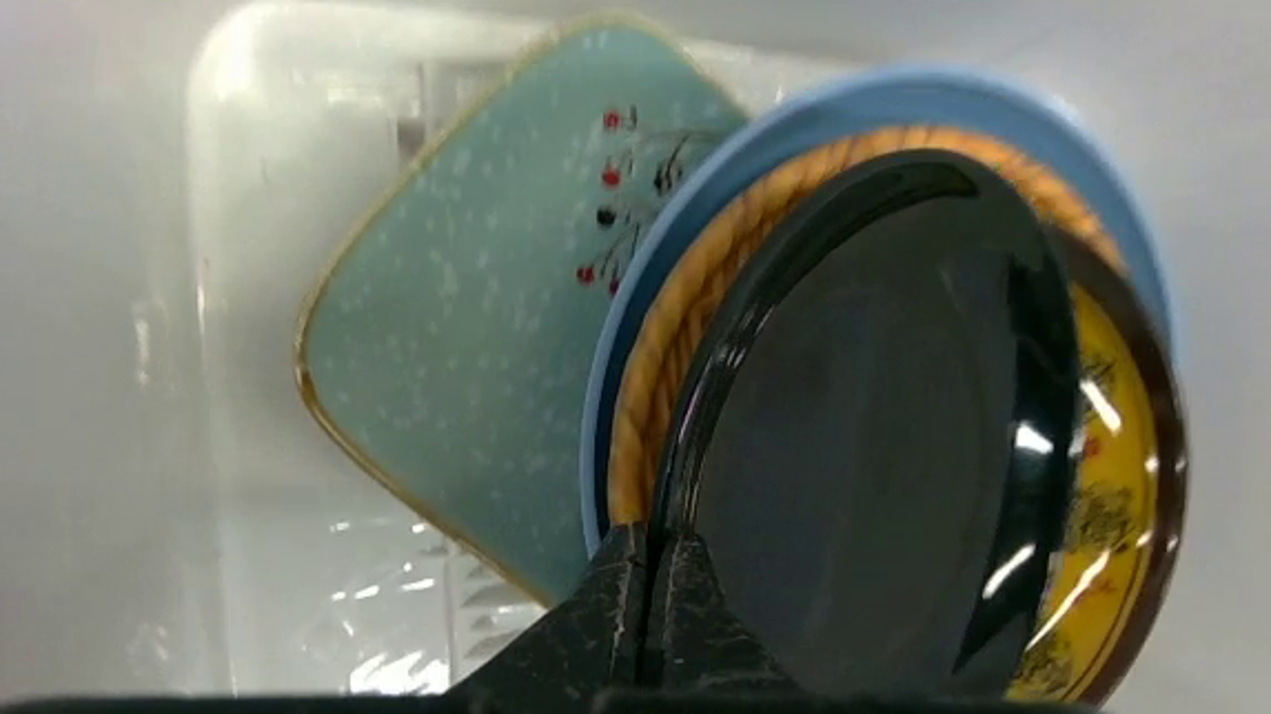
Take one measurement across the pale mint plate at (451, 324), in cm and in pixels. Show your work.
Actual span ~ 12.5 cm
Edges: (417, 511), (593, 23)
Span in pixels = sqrt((593 - 417)**2 + (511 - 23)**2) = 519 px
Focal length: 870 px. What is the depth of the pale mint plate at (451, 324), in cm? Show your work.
Distance from the camera = focal length * actual span / span in pixels = 870 * 12.5 / 519 = 21.0 cm
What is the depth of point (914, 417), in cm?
19.8
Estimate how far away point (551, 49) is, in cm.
20.7
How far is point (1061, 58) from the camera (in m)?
0.275
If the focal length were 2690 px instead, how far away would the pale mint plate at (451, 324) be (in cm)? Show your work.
Distance from the camera = focal length * actual span / span in pixels = 2690 * 12.5 / 519 = 64.8 cm
